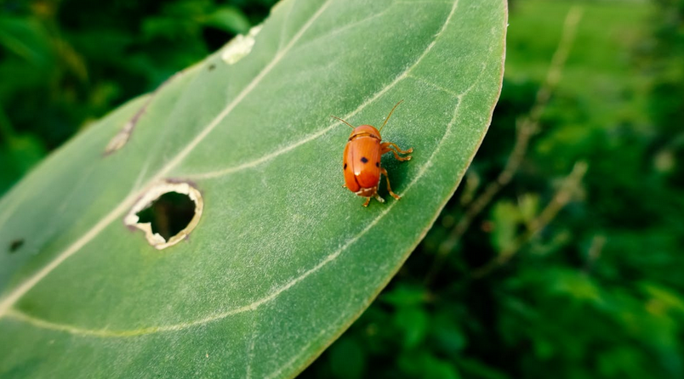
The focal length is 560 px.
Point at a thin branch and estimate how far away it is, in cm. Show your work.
Location: (520, 143)
Edges: (428, 283), (581, 8)
Size in the image = sqrt((581 - 428)^2 + (283 - 8)^2) = 315 px
Physical size: about 8.6 cm
Distance = focal length * physical size / size in the image = 560 * 8.6 / 315 = 15.3 cm
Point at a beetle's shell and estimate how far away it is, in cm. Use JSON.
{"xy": [362, 161], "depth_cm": 4.8}
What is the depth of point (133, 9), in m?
0.14
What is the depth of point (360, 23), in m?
0.05
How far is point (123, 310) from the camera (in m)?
0.05
